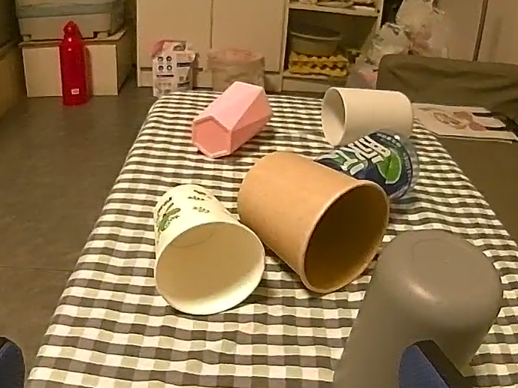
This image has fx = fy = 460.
Measuring horizontal pixel position from the image's left edge, is the pink cup at column 231, row 128 nearer to that edge than the grey cup at column 419, row 326? Format: JSON
=> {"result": "yes"}
Turn this picture upside down. Is the white printed paper cup at column 205, row 251 then on the right or left of the brown paper cup at column 314, row 221? Format: JSON
=> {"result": "right"}
Loading items starting from the right side of the image, is the brown paper cup at column 314, row 221 loaded before or after the pink cup at column 231, row 128? Format: JSON
=> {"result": "before"}
